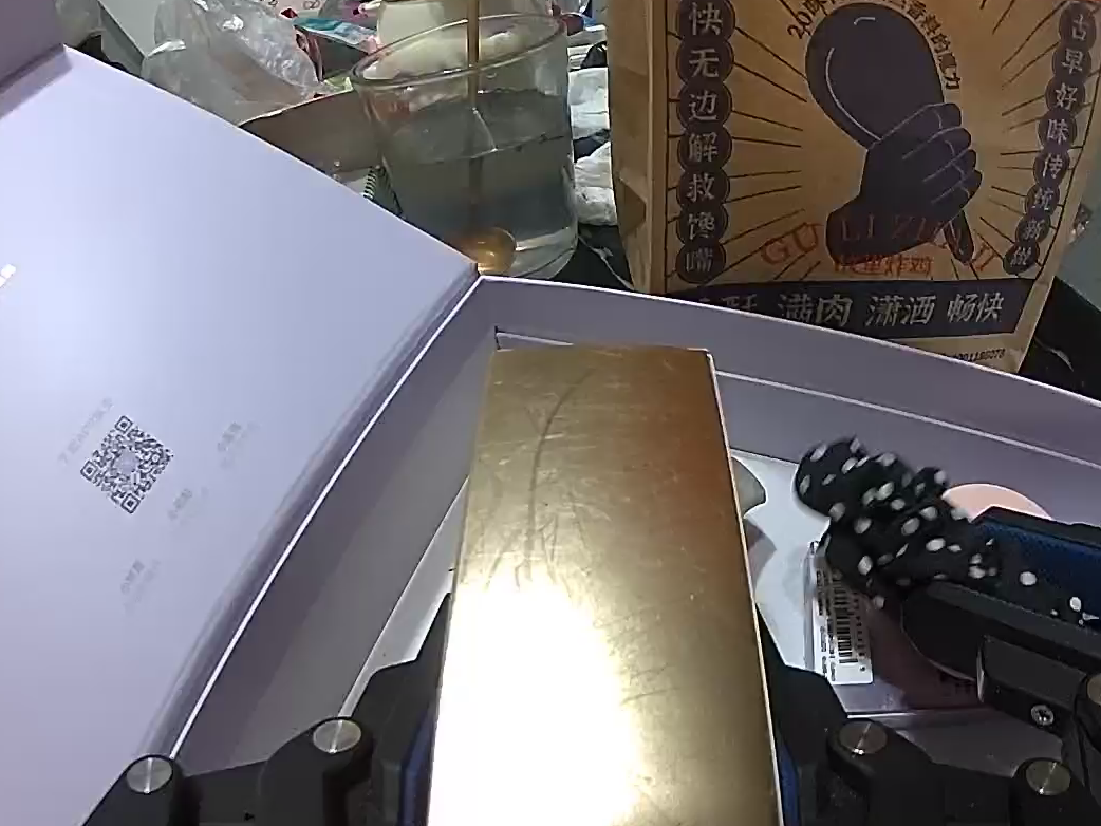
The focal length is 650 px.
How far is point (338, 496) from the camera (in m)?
0.152
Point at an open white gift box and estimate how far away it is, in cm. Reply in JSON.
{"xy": [967, 408], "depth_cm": 16.3}
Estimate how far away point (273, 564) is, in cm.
13.5
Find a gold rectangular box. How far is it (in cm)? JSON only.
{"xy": [608, 630], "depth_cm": 8.8}
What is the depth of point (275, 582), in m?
0.134
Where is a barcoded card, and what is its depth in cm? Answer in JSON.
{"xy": [845, 630], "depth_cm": 15.3}
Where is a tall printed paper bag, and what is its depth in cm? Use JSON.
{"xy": [872, 49], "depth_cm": 13.4}
